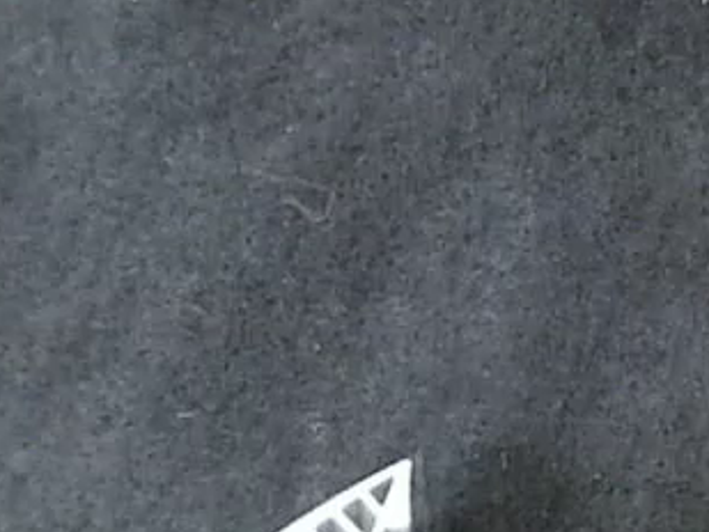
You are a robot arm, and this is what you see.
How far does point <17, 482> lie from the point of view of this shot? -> 157 millimetres
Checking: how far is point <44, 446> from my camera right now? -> 157 millimetres
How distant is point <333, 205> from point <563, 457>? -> 50 millimetres
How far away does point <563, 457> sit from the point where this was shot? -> 144 millimetres
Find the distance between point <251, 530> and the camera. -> 149 millimetres
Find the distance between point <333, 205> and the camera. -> 157 millimetres
